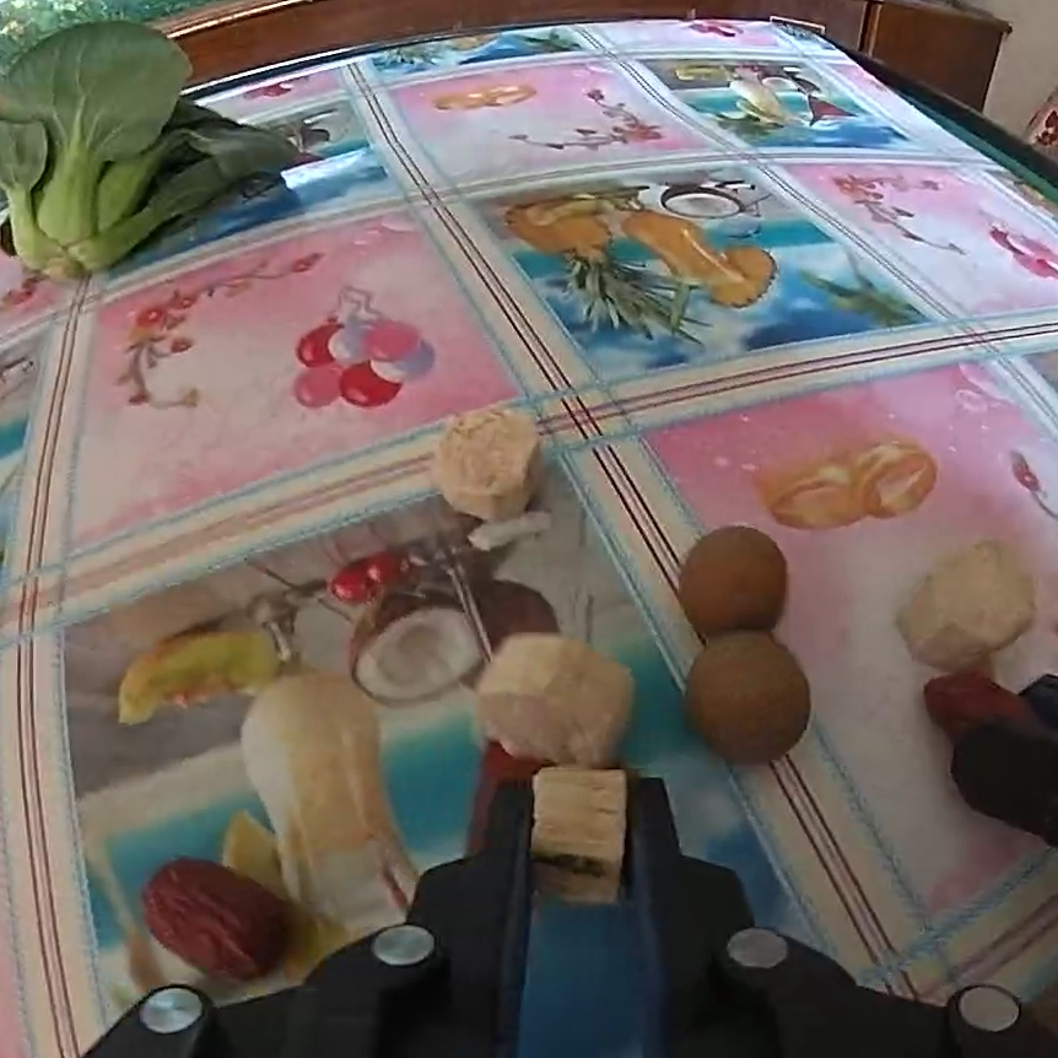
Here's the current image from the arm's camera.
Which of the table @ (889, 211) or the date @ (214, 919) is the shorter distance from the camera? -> The date.
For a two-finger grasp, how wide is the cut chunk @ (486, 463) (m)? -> About 0.023 metres.
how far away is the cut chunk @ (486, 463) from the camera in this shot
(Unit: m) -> About 0.154 metres.
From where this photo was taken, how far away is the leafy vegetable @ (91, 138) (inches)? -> About 7.6 inches.
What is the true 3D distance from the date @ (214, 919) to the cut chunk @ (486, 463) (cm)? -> About 10.2 centimetres.
